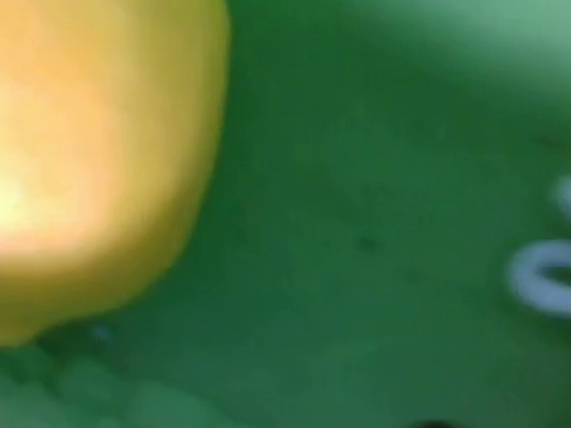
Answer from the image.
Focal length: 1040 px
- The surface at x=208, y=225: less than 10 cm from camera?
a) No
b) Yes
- a
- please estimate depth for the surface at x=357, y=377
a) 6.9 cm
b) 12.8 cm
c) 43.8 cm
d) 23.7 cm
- d
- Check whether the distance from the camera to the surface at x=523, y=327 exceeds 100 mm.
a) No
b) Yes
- b
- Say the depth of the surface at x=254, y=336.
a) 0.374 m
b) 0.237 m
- b
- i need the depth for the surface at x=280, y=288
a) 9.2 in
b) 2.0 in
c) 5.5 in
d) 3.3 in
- a
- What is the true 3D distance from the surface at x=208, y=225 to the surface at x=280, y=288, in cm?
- 2.2 cm
